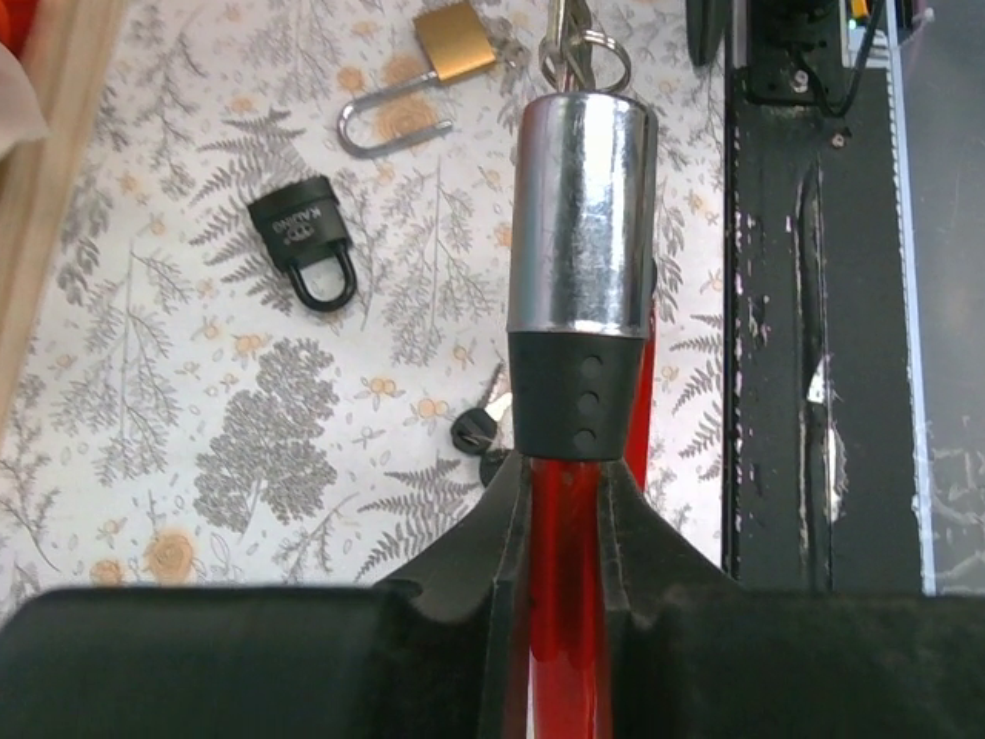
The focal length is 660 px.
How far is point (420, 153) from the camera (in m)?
0.477
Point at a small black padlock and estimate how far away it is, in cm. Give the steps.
Location: (294, 214)
Opposite edges: (285, 188), (336, 308)
Span in pixels = √((336 − 285)² + (308 − 188)²) = 130 px
Actual span ≈ 8.6 cm
Depth = focal length × actual span / span in pixels = 660 × 8.6 / 130 = 43.7 cm
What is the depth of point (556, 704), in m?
0.112
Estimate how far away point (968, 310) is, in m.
0.462
